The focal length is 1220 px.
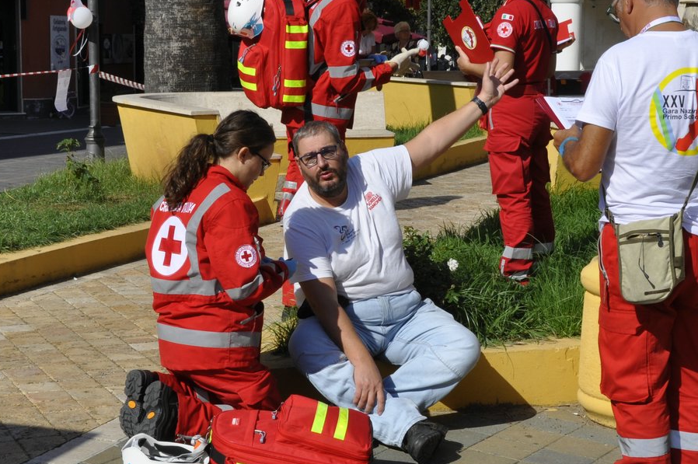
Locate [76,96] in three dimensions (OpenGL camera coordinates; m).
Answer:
(-6.66, 3.31, -29.84)

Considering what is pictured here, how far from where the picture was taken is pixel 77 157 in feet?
53.2

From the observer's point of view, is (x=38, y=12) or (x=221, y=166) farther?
(x=38, y=12)

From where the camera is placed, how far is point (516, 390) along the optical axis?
5616 millimetres

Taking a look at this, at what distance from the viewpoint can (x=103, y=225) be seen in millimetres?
9048

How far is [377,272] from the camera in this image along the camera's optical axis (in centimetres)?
511

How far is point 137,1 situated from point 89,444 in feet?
98.3

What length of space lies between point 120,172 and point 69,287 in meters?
3.32

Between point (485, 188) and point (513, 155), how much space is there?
5178 millimetres

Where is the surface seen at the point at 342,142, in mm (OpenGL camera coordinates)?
(-28, 389, -5280)

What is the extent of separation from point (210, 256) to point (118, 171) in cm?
707

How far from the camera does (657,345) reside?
4.04 metres

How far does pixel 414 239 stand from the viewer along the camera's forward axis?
249 inches

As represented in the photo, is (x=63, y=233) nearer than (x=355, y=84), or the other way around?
(x=355, y=84)

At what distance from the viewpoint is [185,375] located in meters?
4.66

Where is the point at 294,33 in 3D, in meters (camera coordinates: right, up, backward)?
(-0.30, 1.09, -6.67)

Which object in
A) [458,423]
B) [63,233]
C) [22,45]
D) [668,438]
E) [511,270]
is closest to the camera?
[668,438]

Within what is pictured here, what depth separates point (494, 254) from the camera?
6907mm

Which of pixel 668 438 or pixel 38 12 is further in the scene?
pixel 38 12

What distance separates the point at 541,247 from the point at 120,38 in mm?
28169

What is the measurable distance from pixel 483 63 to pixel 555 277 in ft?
4.23

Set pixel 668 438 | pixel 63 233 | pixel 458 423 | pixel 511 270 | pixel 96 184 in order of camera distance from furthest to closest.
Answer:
pixel 96 184
pixel 63 233
pixel 511 270
pixel 458 423
pixel 668 438

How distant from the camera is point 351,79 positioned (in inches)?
263
